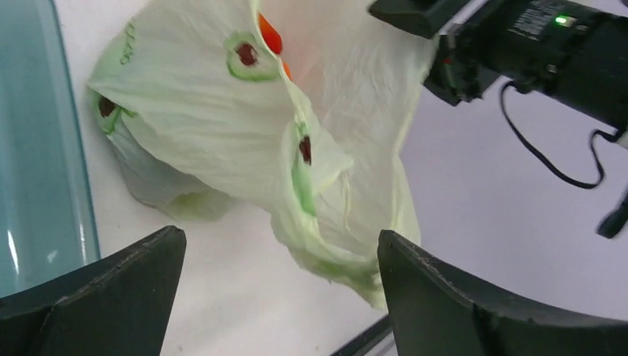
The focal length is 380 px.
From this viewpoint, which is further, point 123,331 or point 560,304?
point 560,304

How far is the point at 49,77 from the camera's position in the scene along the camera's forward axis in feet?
0.838

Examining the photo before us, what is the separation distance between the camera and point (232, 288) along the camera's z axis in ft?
1.345

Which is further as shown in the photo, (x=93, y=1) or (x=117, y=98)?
(x=93, y=1)

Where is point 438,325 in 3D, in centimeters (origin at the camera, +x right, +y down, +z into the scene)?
(2.9, 3.4, 8.8)

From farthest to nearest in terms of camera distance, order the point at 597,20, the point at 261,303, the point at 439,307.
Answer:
the point at 261,303 > the point at 597,20 > the point at 439,307

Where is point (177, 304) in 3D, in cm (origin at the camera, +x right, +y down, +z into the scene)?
(-13.4, 12.4, 35.9)

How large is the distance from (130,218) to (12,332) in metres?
0.319

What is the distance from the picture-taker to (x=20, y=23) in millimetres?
271

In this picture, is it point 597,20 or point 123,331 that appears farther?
point 597,20

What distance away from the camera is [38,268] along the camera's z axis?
0.893 feet

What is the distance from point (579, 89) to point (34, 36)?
369mm

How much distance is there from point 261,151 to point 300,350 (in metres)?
0.311

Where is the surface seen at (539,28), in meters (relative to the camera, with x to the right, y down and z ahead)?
(0.144, -0.095, 0.251)

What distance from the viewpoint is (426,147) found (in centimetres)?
62.0

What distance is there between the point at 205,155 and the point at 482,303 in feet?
0.716

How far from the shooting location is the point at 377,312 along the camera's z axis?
23.34 inches

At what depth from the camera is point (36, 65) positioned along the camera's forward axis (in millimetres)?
265

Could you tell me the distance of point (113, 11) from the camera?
1.300ft

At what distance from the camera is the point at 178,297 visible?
1.186ft

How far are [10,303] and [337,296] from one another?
1.627 ft

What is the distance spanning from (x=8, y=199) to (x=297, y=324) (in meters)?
0.334

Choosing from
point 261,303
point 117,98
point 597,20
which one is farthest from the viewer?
point 261,303
